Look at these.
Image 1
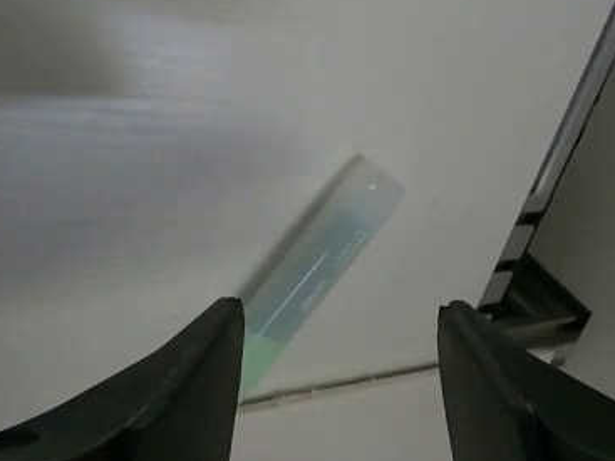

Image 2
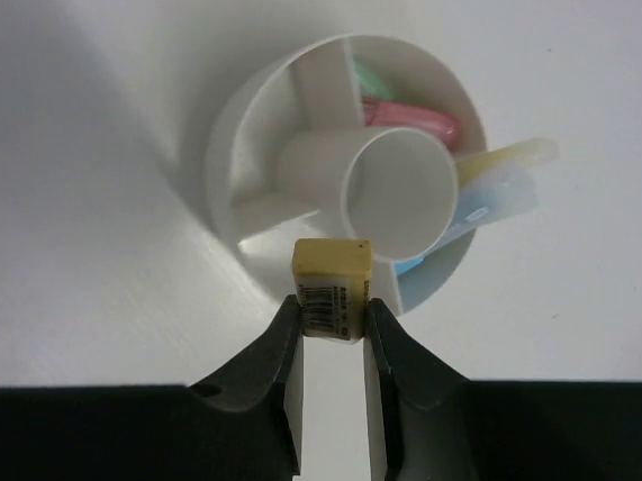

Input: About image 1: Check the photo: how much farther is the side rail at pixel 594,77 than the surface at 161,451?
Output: 6.8 inches.
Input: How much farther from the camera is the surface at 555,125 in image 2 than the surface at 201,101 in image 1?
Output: 7.7 inches.
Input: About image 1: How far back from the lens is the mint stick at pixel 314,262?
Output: 9.8 inches.
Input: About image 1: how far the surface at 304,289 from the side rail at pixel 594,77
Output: 5.7 inches.
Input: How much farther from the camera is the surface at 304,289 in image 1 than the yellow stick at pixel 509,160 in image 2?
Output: 1.8 inches.
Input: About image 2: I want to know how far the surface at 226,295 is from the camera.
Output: 11.8 inches.
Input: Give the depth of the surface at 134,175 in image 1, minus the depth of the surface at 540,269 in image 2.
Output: -8.9 inches.
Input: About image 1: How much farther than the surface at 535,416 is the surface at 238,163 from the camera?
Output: 5.2 inches.
